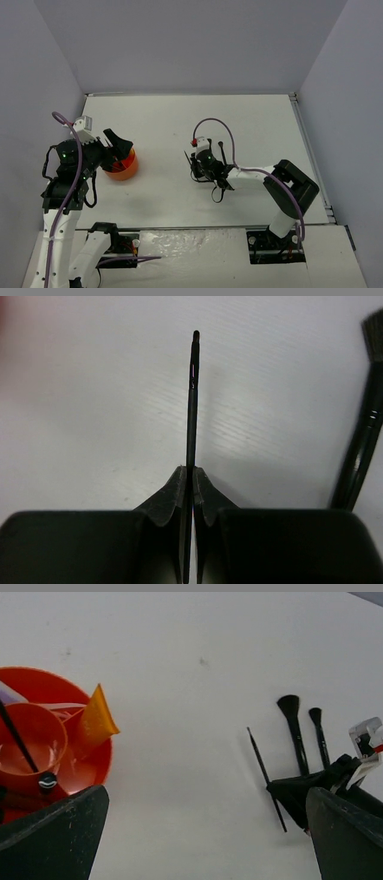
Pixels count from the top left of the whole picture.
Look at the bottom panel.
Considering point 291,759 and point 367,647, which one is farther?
point 367,647

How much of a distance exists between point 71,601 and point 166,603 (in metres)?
0.137

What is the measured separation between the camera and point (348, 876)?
0.317 ft

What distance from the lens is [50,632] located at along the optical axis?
43.6cm

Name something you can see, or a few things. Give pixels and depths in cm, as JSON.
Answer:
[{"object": "thin black brush", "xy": [2, 714], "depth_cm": 27.1}, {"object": "orange-white tube", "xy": [94, 718], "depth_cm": 29.9}, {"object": "orange tub", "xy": [88, 774], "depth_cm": 37.5}]

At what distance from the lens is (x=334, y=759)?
0.581 meters

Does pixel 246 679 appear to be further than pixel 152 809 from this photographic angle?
Yes

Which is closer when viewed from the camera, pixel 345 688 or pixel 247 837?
pixel 247 837

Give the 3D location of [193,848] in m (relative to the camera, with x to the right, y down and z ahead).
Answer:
(0.003, 0.144, 0.429)

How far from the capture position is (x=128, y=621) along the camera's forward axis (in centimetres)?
48.7

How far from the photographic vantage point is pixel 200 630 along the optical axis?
536mm

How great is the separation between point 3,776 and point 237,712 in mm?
338

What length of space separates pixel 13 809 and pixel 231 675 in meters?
0.361

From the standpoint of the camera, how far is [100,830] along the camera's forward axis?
14.6 cm

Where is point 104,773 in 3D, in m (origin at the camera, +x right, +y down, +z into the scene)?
(-0.082, 0.036, 0.330)

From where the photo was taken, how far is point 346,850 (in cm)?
9.9

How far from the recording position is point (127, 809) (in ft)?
1.345

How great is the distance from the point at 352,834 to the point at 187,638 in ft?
1.521
